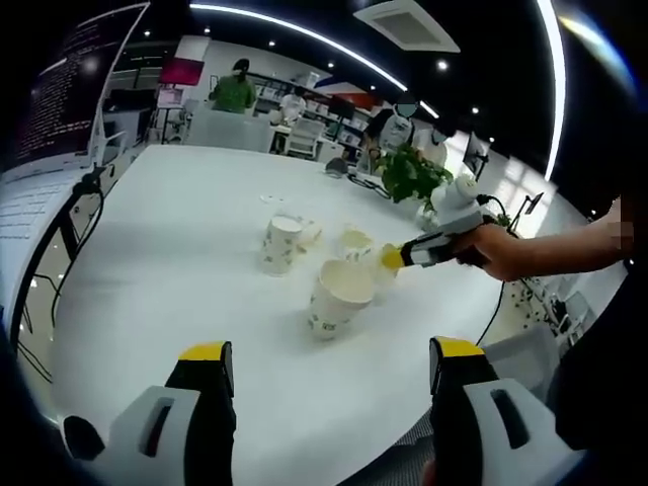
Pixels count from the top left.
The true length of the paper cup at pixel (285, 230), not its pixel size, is 0.099 m.
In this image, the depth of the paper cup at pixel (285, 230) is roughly 0.317 m.
